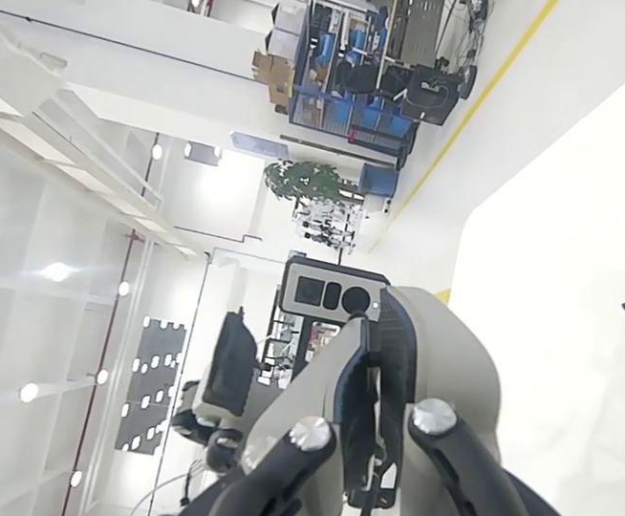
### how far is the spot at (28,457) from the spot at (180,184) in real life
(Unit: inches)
176.6 in.

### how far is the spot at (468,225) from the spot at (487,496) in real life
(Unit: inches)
28.4 in.

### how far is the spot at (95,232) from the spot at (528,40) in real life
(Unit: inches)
247.0 in.

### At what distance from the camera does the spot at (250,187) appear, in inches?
296.2 in.

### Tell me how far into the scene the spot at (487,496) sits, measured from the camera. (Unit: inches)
2.5 in.

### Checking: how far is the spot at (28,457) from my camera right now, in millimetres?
5790 mm.

